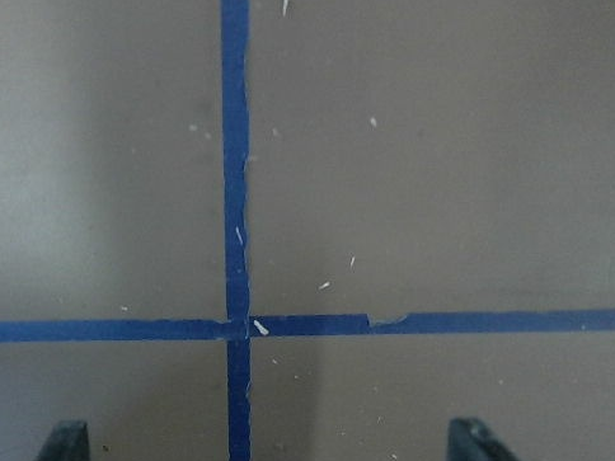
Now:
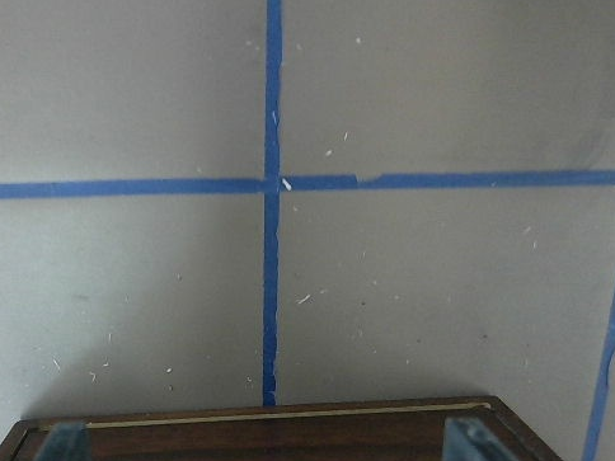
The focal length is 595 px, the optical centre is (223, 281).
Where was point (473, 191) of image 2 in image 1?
[549, 336]
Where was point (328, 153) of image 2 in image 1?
[324, 284]
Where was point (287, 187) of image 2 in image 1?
[262, 331]
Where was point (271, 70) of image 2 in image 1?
[232, 162]
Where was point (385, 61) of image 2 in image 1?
[419, 147]
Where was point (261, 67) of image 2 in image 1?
[215, 159]
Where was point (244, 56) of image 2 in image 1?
[188, 141]
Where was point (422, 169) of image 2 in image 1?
[471, 307]
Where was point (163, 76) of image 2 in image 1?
[59, 173]
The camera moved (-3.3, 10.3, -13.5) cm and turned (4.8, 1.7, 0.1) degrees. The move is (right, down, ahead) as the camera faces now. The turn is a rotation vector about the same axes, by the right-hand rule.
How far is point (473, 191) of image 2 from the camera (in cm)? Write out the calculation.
Same point in image 1: (549, 336)
Lens distortion: small
Without the rotation = (549, 336) rotated by (-4.8, -1.7, -0.1) degrees = (530, 385)
Disparity in y = 385 − 191 = 194 px
Pixels from centre = 385 − 281 = 104 px
Depth = (focal length × move down − pixels from centre × move ahead) / disparity = (595 × 10.3 − 104 × (-13.5)) / 194 = (6128.5 − (-1404)) / 194 = 7532.5 / 194 = 38.8 cm
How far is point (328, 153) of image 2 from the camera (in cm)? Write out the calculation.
Same point in image 1: (324, 284)
Lens distortion: small
Without the rotation = (324, 284) rotated by (-4.8, -1.7, -0.1) degrees = (306, 334)
Disparity in y = 334 − 153 = 181 px
Pixels from centre = 334 − 281 = 53 px
Depth = (focal length × move down − pixels from centre × move ahead) / disparity = (595 × 10.3 − 53 × (-13.5)) / 181 = (6128.5 − (-715.5)) / 181 = 6844 / 181 = 37.8 cm
